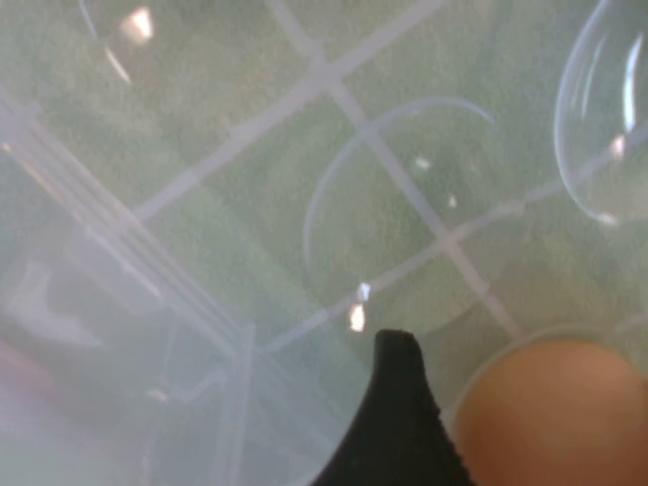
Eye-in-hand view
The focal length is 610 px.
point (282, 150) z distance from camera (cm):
10.9
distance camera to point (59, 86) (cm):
10.4
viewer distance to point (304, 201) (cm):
11.5
